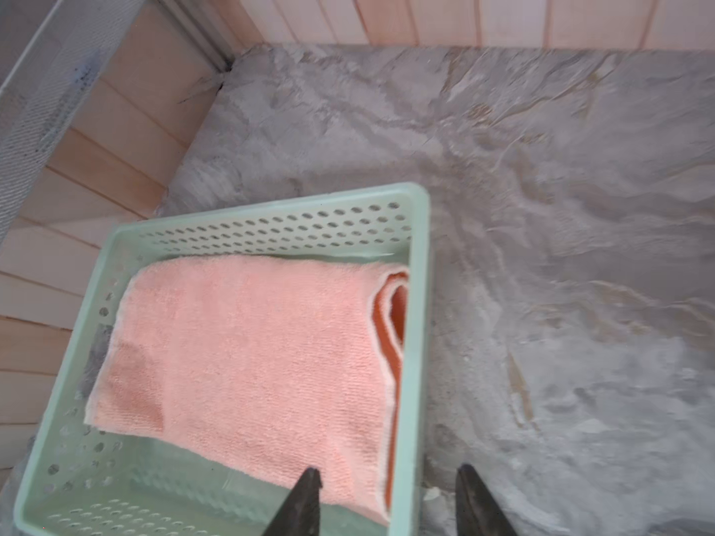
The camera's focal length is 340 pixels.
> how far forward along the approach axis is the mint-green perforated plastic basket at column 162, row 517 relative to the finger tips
Roughly 11.9 cm.
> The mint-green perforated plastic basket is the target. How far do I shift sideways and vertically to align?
19.5 cm to the left / 20.5 cm down.
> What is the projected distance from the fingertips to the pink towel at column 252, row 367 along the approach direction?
Roughly 18.5 cm.
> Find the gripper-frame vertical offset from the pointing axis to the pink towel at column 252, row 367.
10.6 cm down.
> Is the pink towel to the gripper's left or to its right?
Left.
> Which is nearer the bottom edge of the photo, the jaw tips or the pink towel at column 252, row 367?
The jaw tips.
